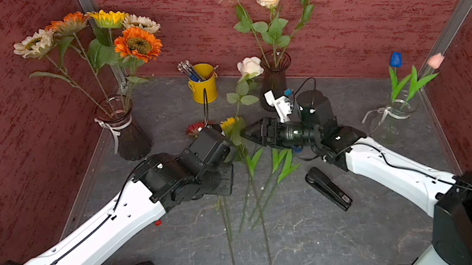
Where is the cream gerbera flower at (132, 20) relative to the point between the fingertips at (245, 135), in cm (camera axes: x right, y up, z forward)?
-29.1, 29.1, 1.6
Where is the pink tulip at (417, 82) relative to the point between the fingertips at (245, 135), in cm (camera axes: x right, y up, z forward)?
49.9, 14.3, 13.7
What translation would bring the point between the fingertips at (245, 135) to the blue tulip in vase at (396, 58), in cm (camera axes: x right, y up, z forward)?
41.9, 20.8, 10.0
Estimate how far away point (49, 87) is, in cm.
83.9
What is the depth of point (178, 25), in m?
1.083
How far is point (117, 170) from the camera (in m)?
0.983
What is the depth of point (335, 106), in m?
1.150
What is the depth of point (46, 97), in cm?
82.6
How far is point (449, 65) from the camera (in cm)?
110.0
